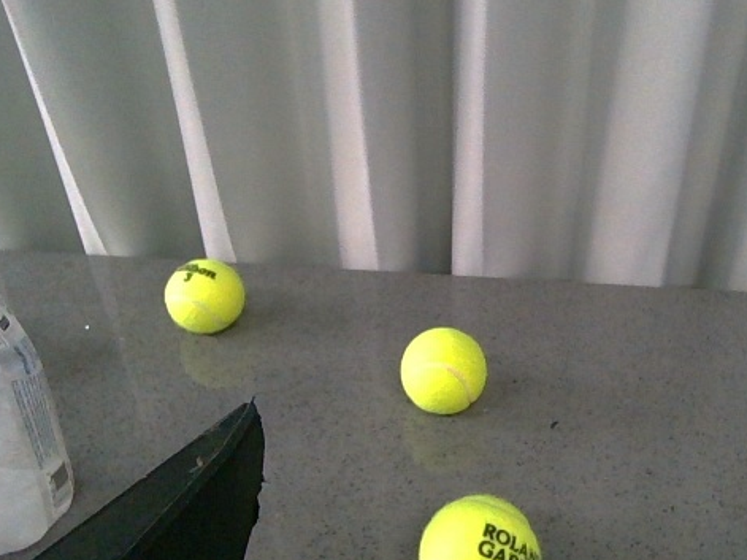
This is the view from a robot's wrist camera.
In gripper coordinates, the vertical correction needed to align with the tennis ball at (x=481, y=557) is 21 centimetres down.
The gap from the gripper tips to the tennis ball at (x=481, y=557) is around 25 centimetres.
